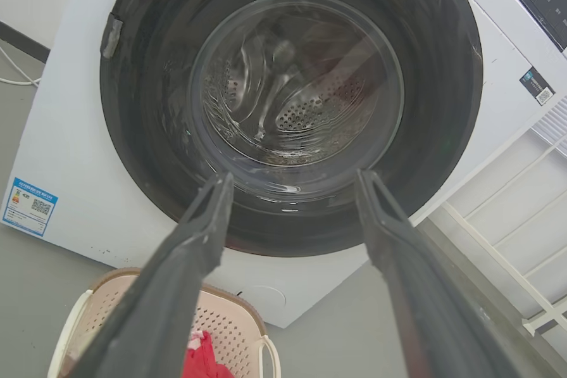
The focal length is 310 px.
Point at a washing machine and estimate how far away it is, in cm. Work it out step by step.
Pixel: (286, 63)
Edge pixels: (23, 134), (519, 134)
Apparent size = 519 - 23 = 496 px
Actual size ≈ 74.7 cm
Distance = focal length × actual size / apparent size = 310 × 74.7 / 496 = 46.7 cm
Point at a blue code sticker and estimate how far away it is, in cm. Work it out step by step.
Pixel: (30, 202)
Edge pixels: (8, 199), (50, 216)
Apparent size = √((50 - 8)² + (216 - 199)²) = 45 px
Actual size ≈ 7.2 cm
Distance = focal length × actual size / apparent size = 310 × 7.2 / 45 = 49.6 cm
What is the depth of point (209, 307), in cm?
55.4
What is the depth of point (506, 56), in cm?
41.9
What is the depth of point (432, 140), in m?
0.44
